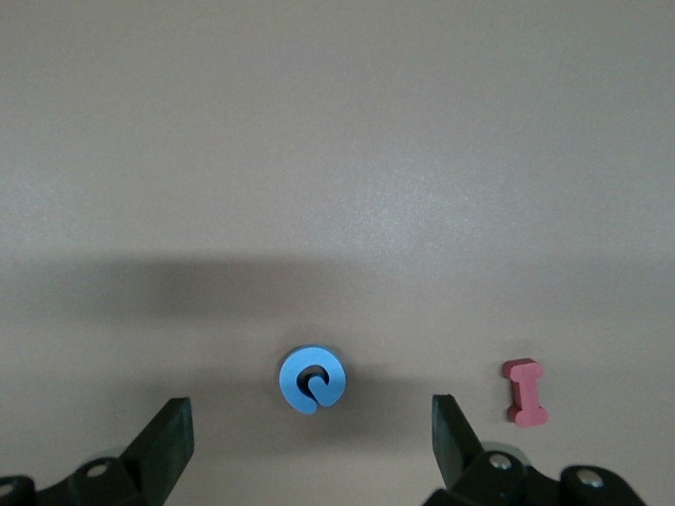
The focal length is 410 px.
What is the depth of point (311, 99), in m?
0.20
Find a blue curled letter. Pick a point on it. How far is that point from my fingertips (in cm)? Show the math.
Where the fingertips would meet: pixel (312, 403), depth ≈ 16.4 cm
Blue curled letter: pixel (313, 380), depth ≈ 19.7 cm
Ahead = object depth - fingertip depth = 19.7 - 16.4 = 3.3 cm
Right of the fingertips ≈ -0.2 cm
Down from the fingertips ≈ 0.1 cm
Distance = √(ahead² + right² + down²) = √(3.3² + (-0.2)² + 0.1²) = 3.3 cm
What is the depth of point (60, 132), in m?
0.19
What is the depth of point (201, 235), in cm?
19.8
